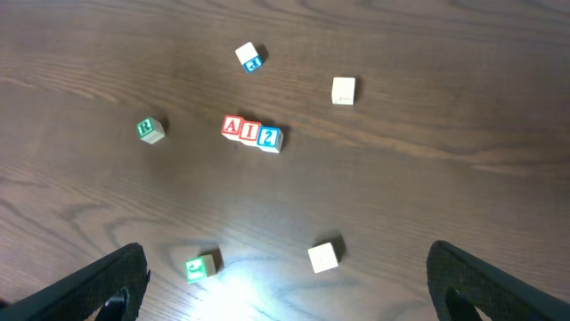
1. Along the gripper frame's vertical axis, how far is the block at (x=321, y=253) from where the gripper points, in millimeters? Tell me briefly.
Move the gripper 188 mm down.
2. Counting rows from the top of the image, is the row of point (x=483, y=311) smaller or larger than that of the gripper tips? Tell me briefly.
The row number is larger for point (x=483, y=311).
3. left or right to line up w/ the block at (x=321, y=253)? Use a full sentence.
Compared with the jaws, the block at (x=321, y=253) is off to the right.
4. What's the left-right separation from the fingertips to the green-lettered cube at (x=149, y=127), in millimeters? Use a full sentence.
The horizontal offset in the image from the tool tip to the green-lettered cube at (x=149, y=127) is 219 mm to the left.
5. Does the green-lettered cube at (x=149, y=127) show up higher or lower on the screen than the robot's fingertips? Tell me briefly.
In the frame, the green-lettered cube at (x=149, y=127) appears higher than the robot's fingertips.
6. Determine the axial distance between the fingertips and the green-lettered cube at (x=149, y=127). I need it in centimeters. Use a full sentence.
Looking down the gripper's axis, the fingertips are behind the green-lettered cube at (x=149, y=127) by 37.4 cm.
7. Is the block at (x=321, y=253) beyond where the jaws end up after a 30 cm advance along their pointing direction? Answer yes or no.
no
